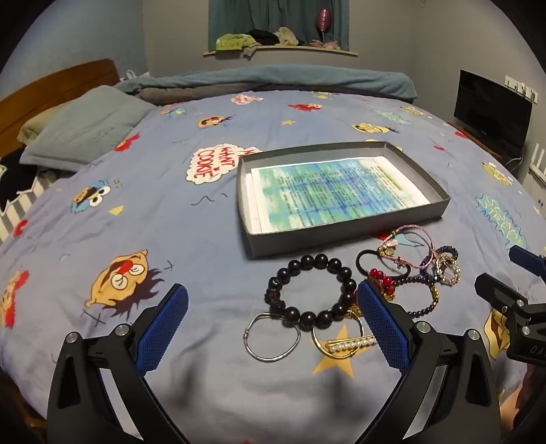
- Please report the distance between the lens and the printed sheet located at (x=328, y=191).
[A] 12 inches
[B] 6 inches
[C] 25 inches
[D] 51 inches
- A
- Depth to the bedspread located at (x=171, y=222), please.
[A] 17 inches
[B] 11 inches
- B
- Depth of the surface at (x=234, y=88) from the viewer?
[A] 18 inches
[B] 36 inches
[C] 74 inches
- B
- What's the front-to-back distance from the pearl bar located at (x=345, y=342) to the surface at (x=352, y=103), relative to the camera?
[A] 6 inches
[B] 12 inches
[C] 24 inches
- C
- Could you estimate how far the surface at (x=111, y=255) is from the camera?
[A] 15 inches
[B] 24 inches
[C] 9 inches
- C
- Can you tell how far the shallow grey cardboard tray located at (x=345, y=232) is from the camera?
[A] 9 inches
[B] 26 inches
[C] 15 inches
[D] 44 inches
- A
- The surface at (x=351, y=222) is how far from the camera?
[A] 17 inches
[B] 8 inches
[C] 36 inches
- B
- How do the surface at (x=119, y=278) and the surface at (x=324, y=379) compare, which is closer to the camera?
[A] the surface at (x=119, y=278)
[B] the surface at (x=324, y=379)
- B
